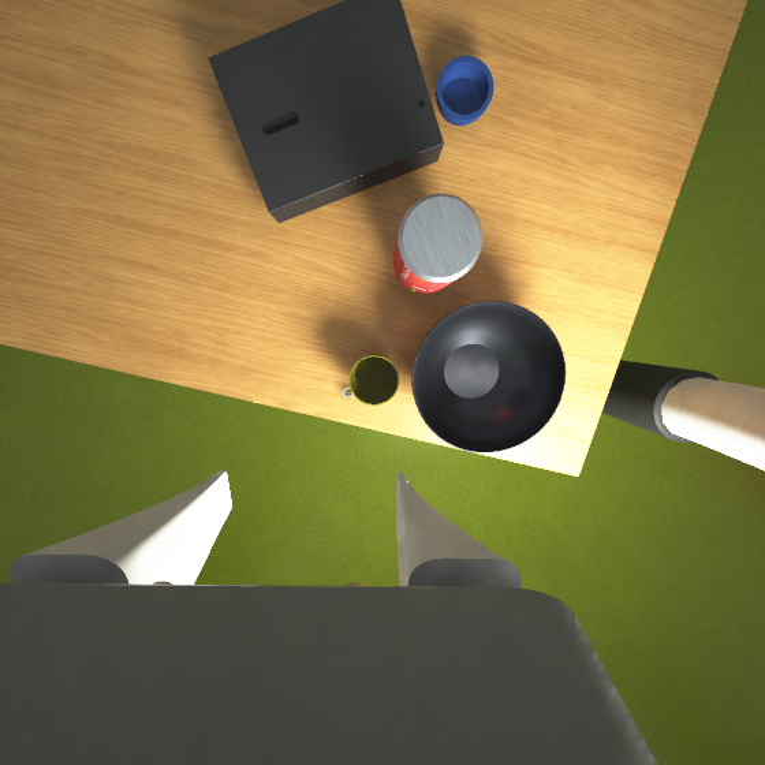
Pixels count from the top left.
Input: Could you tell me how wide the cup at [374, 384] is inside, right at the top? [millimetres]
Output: 52 millimetres
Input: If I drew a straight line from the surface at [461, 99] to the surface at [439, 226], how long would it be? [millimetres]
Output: 193 millimetres
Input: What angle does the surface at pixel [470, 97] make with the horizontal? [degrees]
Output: 0 degrees
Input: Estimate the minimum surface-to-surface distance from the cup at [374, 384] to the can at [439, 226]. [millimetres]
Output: 81 millimetres
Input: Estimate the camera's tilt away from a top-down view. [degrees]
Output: 9 degrees
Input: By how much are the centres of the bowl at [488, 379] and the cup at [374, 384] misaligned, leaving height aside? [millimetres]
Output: 119 millimetres
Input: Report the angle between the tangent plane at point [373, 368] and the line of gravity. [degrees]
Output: 90 degrees
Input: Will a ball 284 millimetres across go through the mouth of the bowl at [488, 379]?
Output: no
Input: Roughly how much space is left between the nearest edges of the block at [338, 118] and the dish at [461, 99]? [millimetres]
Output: 12 millimetres
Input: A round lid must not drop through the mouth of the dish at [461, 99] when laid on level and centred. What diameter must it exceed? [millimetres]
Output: 49 millimetres
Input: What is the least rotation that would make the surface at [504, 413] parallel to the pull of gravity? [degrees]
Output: 45 degrees
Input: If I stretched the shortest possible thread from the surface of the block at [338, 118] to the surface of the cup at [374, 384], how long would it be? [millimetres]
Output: 175 millimetres
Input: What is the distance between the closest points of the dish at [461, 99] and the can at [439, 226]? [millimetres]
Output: 104 millimetres
